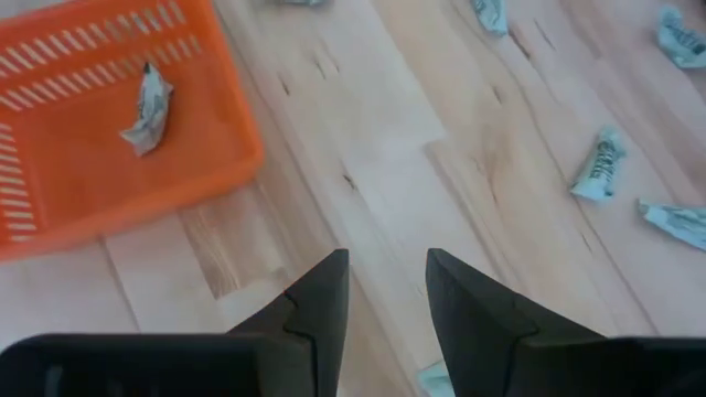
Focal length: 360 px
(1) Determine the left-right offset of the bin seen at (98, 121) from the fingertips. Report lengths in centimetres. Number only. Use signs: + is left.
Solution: 16.9
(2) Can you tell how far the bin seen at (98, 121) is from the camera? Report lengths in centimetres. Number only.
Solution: 22.0
